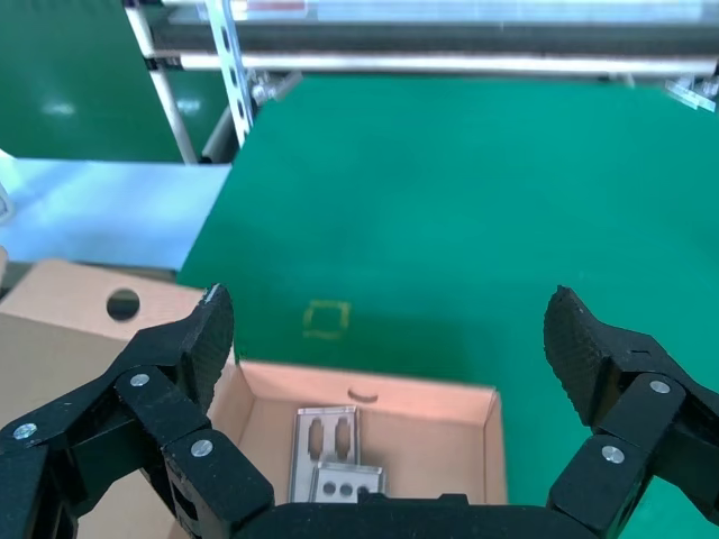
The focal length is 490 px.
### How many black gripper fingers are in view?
There are two black gripper fingers.

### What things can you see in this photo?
Gripper fingers, cardboard box, metal plates, green surface, metal frame

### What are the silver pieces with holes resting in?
They are resting in an open cardboard box.

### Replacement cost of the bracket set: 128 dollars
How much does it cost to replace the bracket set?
128 dollars

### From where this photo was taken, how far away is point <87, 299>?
The depth is 344 millimetres.

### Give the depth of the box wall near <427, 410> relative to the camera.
Roughly 343 millimetres.

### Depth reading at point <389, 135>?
Around 594 millimetres.

